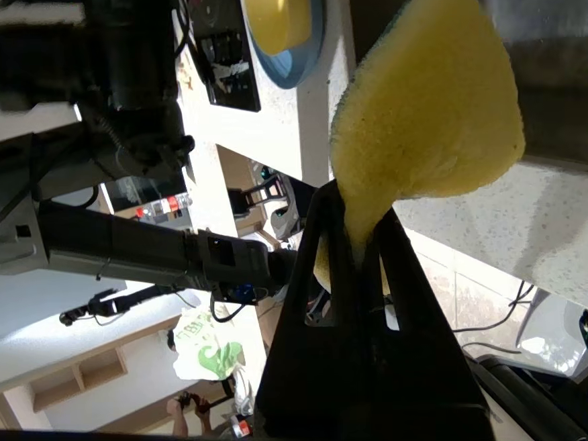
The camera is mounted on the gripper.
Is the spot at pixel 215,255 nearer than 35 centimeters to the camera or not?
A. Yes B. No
B
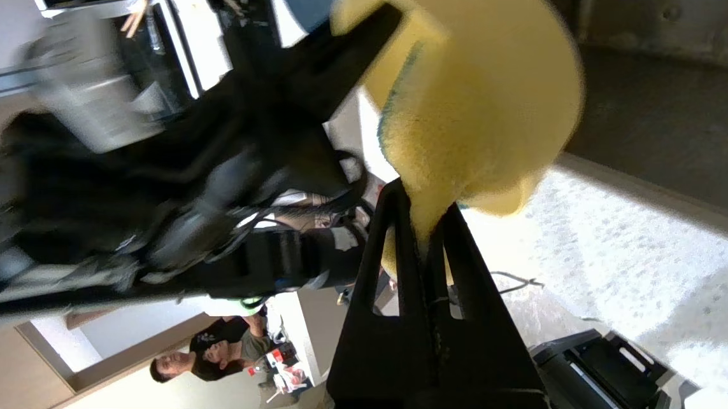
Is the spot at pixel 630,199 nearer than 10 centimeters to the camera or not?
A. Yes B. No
B
